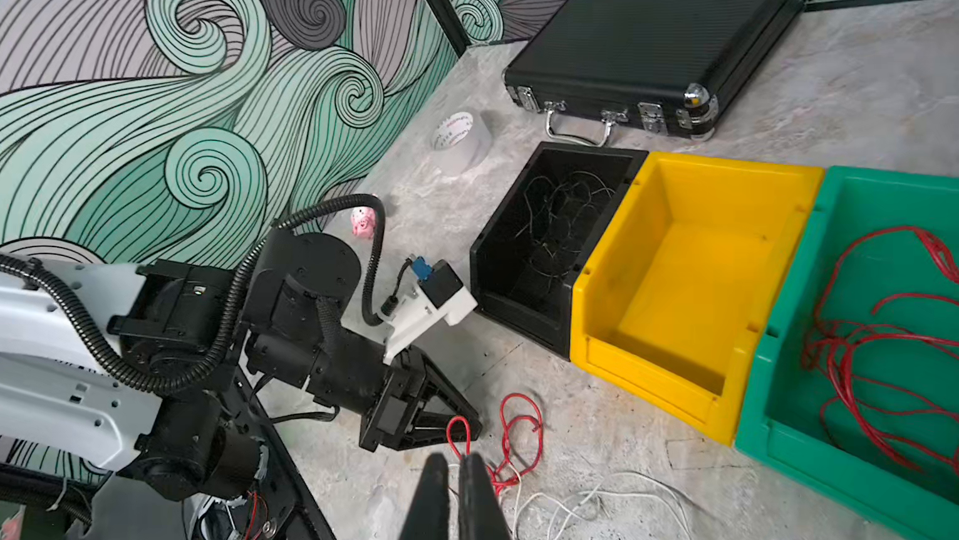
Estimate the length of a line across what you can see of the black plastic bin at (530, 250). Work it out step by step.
Physical size ≈ 18.1 cm
Edge pixels: (509, 327), (580, 145)
Size in pixels = sqrt((580 - 509)^2 + (327 - 145)^2) = 195 px
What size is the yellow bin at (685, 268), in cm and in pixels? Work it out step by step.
Physical size ≈ 18.1 cm
Edge pixels: (642, 397), (723, 158)
Size in pixels = sqrt((723 - 642)^2 + (397 - 158)^2) = 252 px
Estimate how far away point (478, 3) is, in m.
0.825
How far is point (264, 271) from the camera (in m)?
0.278
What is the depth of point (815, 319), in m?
0.298
